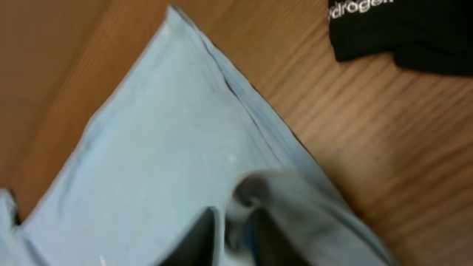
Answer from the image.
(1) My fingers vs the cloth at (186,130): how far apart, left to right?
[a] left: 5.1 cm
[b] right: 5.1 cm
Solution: [a] left: 5.1 cm
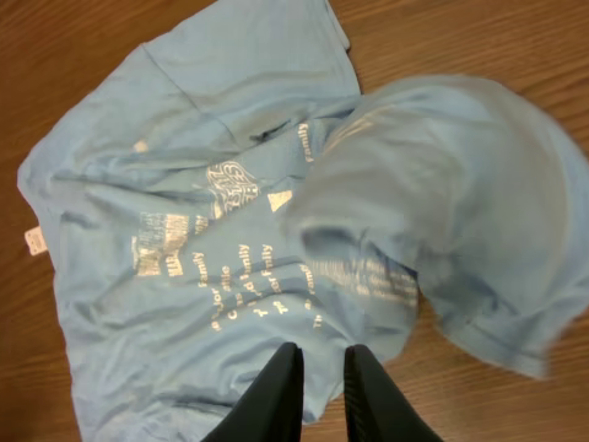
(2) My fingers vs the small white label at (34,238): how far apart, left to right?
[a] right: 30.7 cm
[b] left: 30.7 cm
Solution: [b] left: 30.7 cm
